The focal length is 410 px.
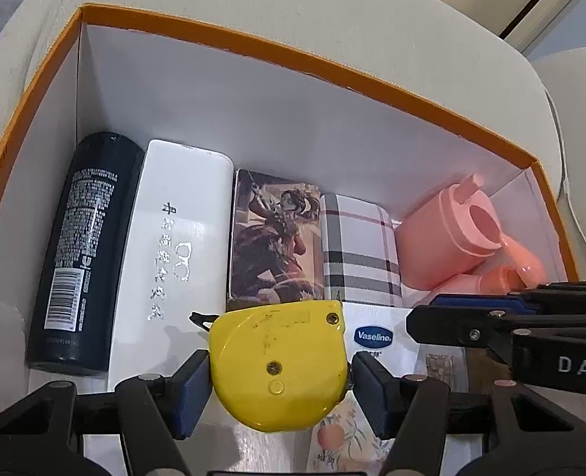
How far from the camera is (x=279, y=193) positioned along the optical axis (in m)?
0.245

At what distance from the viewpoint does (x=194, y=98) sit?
7.63 inches

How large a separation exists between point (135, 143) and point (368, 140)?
0.131 meters

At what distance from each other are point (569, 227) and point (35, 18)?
613 mm

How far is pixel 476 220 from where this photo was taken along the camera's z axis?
0.257 meters

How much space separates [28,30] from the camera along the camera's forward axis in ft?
0.834

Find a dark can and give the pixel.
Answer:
[82, 253]

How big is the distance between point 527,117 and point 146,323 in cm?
43.1

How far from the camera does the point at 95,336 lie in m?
0.158

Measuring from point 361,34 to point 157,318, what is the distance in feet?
0.858

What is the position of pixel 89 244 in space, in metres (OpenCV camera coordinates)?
(-0.093, 0.002, 0.170)

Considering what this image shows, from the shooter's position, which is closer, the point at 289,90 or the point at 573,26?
the point at 289,90

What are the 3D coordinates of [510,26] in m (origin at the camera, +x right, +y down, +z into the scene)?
(1.124, -1.115, 1.701)

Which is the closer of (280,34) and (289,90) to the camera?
(289,90)

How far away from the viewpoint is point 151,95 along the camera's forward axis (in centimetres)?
18.8

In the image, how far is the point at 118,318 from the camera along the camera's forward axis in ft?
0.536

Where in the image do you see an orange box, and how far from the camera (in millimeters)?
(283, 51), 179 millimeters

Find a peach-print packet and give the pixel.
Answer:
[340, 437]

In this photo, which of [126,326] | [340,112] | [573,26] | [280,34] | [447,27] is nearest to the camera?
[126,326]

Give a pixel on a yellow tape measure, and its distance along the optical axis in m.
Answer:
(279, 363), 0.117 m

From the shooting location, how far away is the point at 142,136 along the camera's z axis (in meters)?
0.210
